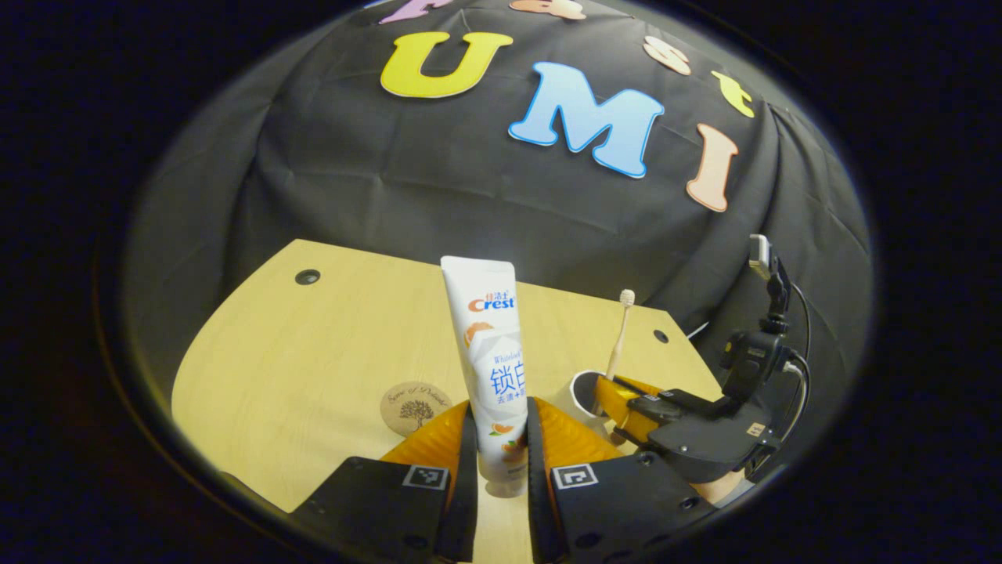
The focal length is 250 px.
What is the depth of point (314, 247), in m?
0.535
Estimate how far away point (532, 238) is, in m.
0.670
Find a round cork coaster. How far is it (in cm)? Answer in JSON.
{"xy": [412, 404], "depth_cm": 29.6}
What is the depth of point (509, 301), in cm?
10.9
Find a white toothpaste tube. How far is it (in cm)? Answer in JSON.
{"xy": [478, 279], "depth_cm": 10.3}
